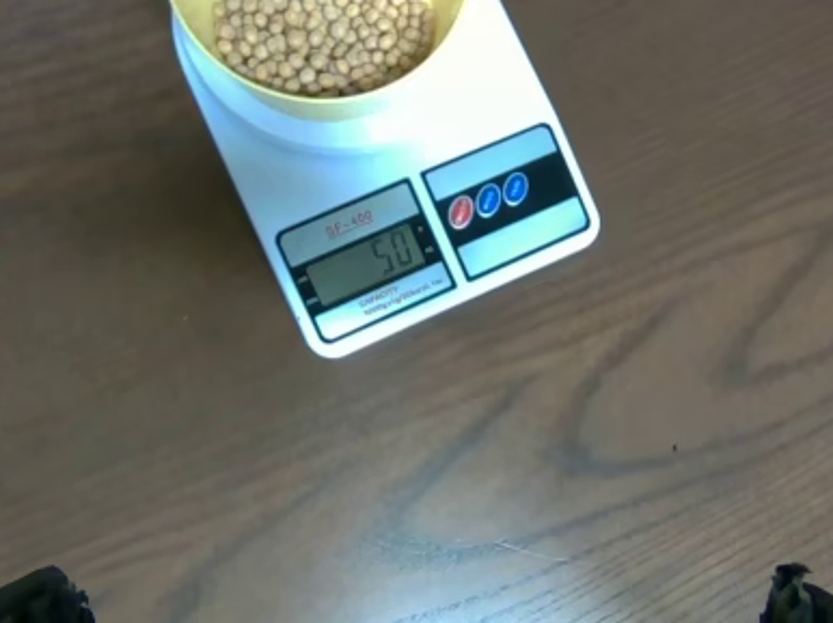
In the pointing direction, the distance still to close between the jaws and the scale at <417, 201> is 25.5 cm.
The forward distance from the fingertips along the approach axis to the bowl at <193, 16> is 22.7 cm.
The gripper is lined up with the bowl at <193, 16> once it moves 9.0 cm left and 7.8 cm up.
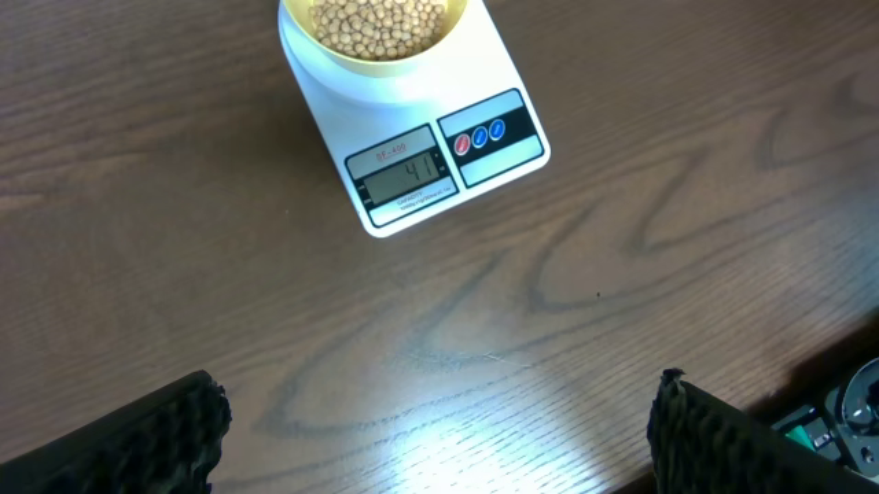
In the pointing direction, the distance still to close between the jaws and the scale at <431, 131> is 25.7 cm.
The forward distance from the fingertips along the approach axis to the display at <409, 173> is 24.3 cm.
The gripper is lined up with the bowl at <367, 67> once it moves 4.6 cm left and 5.2 cm up.
